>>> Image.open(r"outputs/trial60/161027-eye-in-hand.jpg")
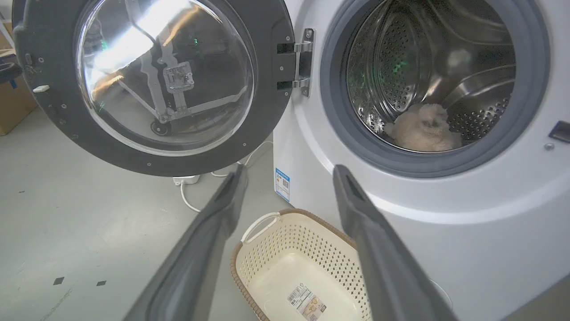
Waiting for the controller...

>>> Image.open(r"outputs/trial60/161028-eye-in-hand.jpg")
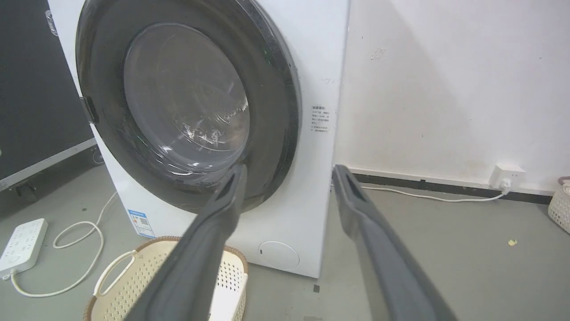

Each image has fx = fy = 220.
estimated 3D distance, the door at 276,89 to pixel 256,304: 0.54 m
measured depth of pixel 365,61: 0.80 m
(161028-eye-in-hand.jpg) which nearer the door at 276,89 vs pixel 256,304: The door at 276,89
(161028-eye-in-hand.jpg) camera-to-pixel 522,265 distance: 0.62 m
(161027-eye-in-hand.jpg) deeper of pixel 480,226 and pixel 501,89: Pixel 501,89
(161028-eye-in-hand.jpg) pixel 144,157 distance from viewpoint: 0.51 m
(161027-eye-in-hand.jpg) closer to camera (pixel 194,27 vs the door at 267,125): Pixel 194,27
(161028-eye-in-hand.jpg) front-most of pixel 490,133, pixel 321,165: Pixel 321,165
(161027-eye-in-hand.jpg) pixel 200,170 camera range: 0.51 m
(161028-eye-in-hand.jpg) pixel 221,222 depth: 0.08 m
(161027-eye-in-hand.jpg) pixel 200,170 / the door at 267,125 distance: 0.19 m
